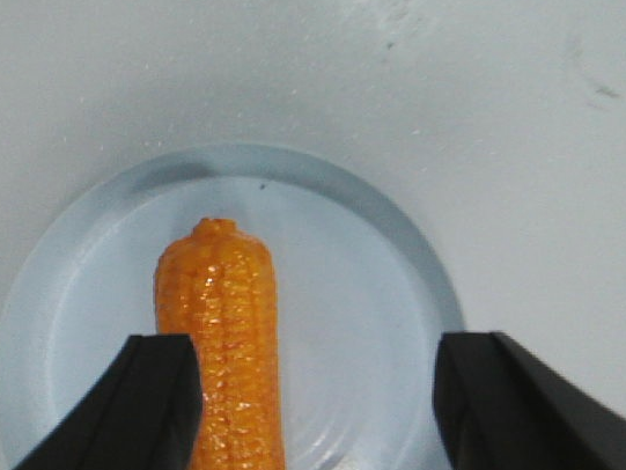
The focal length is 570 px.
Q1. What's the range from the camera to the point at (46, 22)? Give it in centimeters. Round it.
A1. 22 cm

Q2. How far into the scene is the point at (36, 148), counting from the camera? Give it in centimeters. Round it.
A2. 23 cm

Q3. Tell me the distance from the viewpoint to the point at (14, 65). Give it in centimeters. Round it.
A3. 22 cm

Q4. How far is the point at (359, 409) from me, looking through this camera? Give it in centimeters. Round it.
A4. 24 cm

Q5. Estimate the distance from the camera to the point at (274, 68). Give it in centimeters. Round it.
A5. 23 cm

